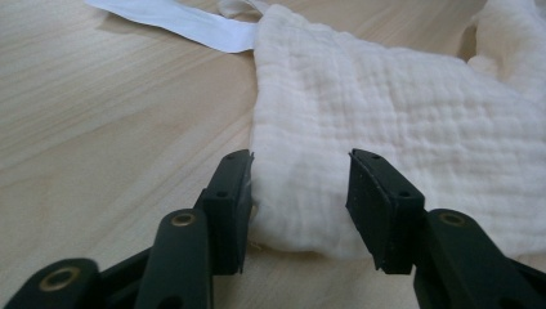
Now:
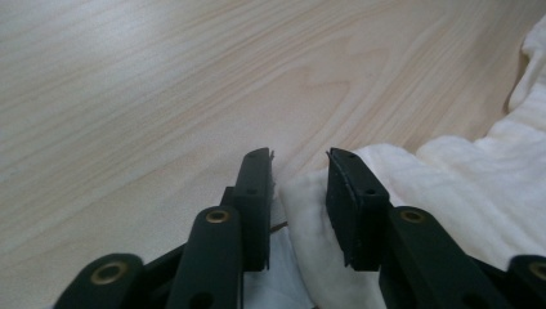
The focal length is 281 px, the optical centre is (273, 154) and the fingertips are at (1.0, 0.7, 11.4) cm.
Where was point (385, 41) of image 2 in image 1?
[336, 23]
